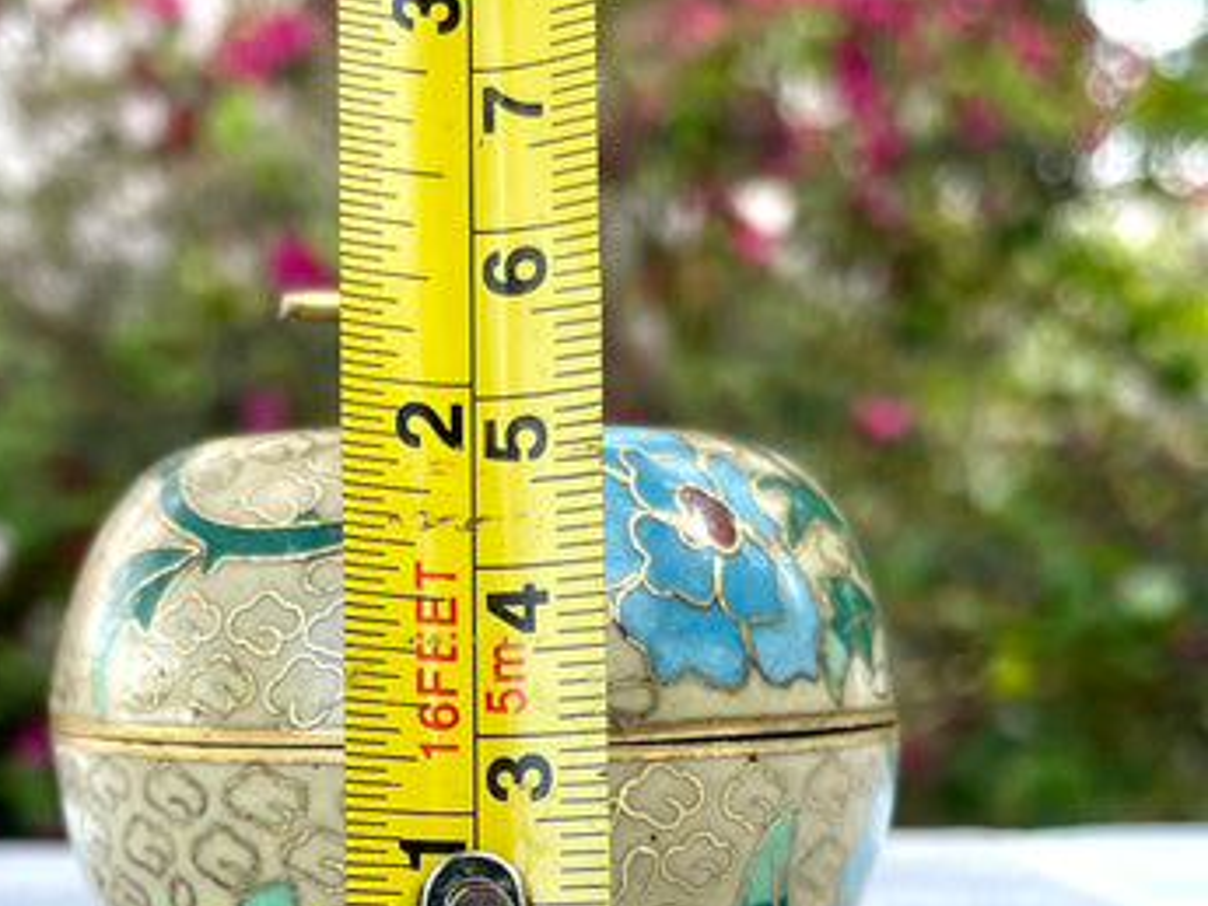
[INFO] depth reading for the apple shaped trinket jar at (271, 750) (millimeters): 225
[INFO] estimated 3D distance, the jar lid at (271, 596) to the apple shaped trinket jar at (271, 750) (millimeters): 11
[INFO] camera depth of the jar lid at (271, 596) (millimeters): 228
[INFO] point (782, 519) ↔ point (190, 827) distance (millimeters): 48
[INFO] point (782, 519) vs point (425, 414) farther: point (782, 519)
